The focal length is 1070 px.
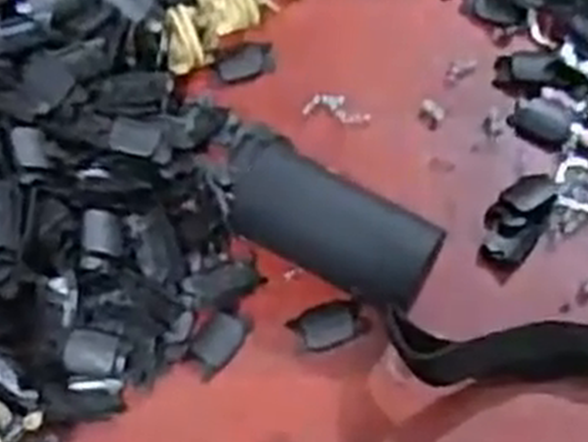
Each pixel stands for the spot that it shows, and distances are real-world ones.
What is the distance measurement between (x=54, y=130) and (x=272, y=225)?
0.246 feet

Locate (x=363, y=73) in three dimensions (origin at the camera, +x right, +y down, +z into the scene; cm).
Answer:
(2.4, -5.2, 37.5)

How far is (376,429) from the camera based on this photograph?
1.053ft

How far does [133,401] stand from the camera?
1.069 ft

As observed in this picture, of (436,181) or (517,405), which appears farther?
(436,181)

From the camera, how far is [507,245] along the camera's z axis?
13.43 inches

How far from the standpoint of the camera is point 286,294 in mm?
339

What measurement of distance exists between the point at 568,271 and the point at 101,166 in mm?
152

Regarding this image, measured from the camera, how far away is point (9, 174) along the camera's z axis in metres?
0.325

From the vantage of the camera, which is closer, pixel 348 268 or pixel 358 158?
pixel 348 268

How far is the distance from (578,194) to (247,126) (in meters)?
0.112

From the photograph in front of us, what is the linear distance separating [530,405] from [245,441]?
8.6 centimetres

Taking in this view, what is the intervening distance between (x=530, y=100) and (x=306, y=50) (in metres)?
0.080

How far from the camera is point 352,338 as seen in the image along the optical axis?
33.3cm

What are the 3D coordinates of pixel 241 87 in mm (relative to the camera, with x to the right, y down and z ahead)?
(-18, -47, 373)

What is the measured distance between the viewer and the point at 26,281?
1.045ft

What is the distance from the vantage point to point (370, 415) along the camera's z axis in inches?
12.70

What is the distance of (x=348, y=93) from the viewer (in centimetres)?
37.1

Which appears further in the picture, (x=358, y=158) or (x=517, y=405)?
(x=358, y=158)

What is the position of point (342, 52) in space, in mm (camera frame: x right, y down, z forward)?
(17, -60, 379)

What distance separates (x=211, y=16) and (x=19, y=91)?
0.079 meters
